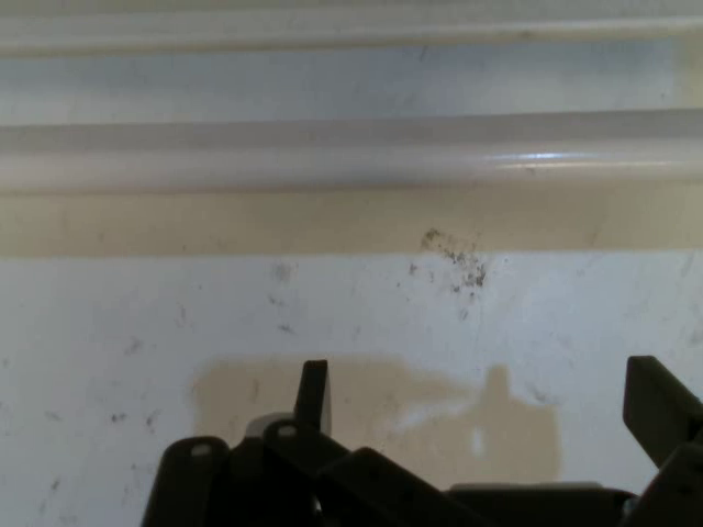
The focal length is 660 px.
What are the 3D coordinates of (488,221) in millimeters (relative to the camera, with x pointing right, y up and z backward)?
(63, 19, -308)

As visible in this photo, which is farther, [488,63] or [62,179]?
[488,63]

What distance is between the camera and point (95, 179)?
0.198 m

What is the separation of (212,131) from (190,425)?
0.162 m

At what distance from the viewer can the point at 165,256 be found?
12.43 inches

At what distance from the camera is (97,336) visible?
31.5 cm

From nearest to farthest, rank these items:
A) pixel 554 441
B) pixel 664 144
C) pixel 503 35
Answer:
1. pixel 503 35
2. pixel 664 144
3. pixel 554 441

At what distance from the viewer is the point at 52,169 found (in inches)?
7.71

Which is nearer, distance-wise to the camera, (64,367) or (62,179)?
(62,179)

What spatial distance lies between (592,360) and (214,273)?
0.178m

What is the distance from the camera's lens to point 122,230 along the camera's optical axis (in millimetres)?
318

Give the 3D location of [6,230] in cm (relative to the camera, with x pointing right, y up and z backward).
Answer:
(-16.6, 1.6, -32.1)

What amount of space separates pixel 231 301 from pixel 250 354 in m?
0.026

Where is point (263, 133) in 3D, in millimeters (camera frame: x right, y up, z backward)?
(-26, 38, -197)

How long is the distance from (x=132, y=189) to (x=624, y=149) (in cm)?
14.2

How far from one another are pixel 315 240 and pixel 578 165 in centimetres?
15.0

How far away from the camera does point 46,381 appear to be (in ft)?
1.033

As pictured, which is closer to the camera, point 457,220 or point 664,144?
point 664,144

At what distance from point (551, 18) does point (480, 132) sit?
0.043m

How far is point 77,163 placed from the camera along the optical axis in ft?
0.644

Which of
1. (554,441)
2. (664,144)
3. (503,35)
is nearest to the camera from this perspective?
(503,35)

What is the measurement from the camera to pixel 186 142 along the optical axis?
197 millimetres

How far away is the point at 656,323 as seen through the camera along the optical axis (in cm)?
30.0
